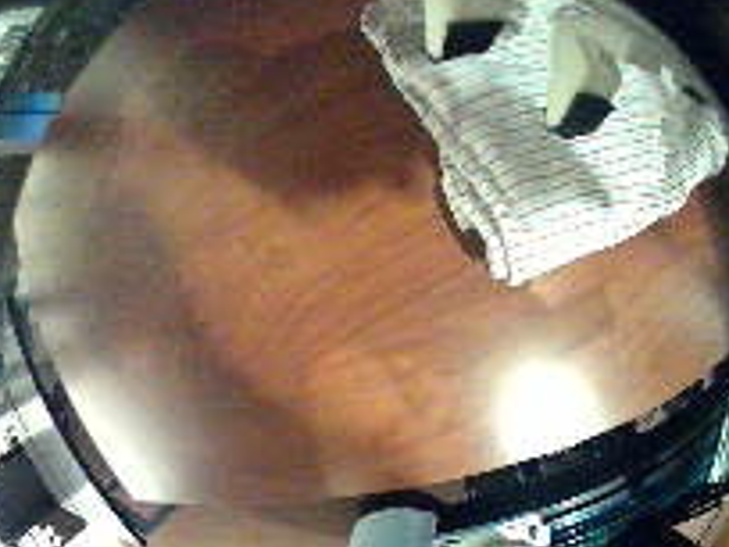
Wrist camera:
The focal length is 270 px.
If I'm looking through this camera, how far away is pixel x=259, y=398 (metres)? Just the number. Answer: 0.173
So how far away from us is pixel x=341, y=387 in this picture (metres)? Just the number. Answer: 0.162
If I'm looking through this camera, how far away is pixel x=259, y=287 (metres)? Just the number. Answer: 0.168
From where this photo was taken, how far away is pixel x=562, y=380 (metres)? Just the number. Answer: 0.137
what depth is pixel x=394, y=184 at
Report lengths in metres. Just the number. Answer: 0.152
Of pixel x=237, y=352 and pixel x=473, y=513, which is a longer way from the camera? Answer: pixel x=473, y=513
